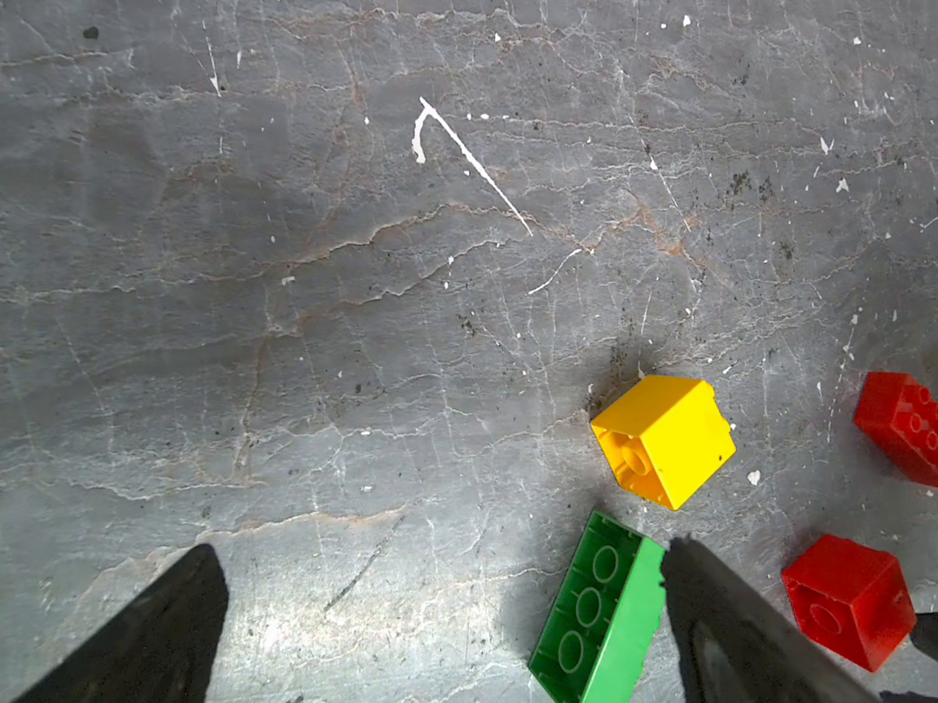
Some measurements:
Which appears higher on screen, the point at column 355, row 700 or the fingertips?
The fingertips are higher in the shot.

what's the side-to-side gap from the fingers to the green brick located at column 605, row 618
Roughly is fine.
Something like 58 mm to the right.

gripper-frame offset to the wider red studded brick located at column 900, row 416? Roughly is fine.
In the end effector's own frame, reaching the wider red studded brick located at column 900, row 416 takes a move of 237 mm to the right, 76 mm down and 138 mm forward.

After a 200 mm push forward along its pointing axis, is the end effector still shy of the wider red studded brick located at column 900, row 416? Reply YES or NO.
NO

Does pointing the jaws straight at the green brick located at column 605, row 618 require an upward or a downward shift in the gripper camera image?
Go down to aim at the green brick located at column 605, row 618.

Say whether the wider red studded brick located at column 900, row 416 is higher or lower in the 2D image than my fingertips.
The wider red studded brick located at column 900, row 416 is higher in the 2D image.

